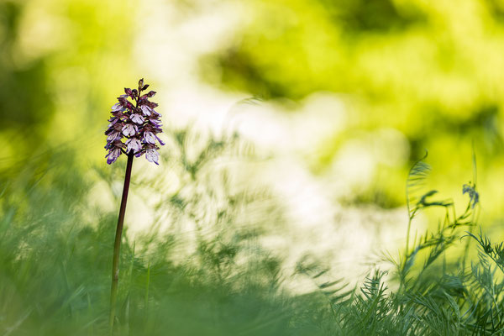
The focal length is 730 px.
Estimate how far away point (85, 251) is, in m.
1.227
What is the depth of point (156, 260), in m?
1.222
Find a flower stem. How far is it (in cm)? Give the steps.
Location: (119, 241)
Edges: (111, 333), (129, 152)
Size in pixels = sqrt((129 - 111)**2 + (333 - 152)**2) = 182 px
Actual size ~ 23.0 cm
Distance from the camera = focal length * actual size / size in pixels = 730 * 23.0 / 182 = 92.3 cm
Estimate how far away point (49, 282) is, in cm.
105.9
